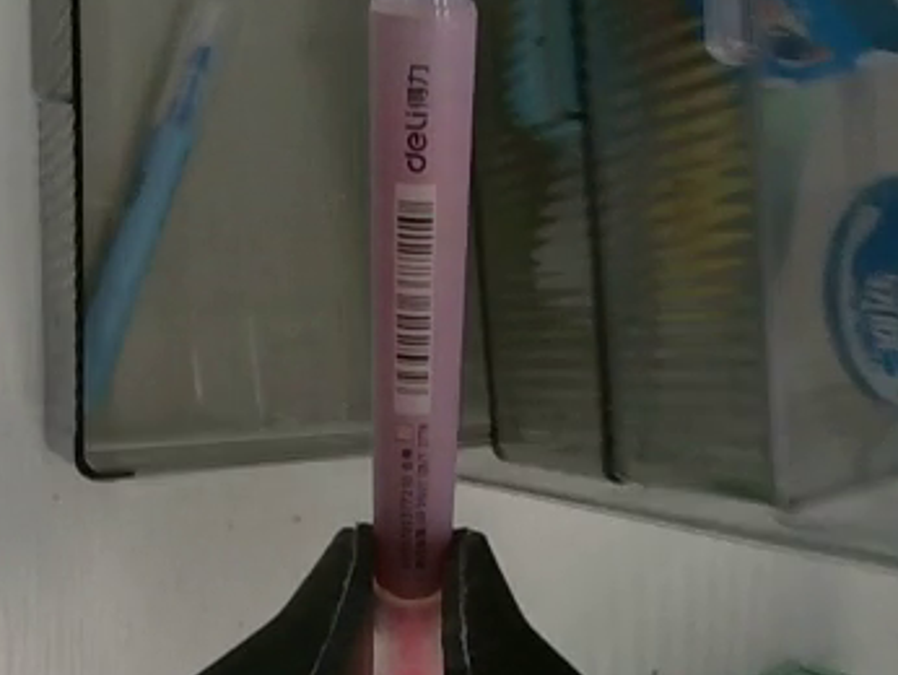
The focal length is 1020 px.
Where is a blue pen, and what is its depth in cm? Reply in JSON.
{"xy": [149, 188], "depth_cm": 27.9}
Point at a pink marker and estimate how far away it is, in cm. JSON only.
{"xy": [424, 188], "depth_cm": 11.8}
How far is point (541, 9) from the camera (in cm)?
23.9
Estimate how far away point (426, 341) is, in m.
0.125
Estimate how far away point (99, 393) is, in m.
0.277
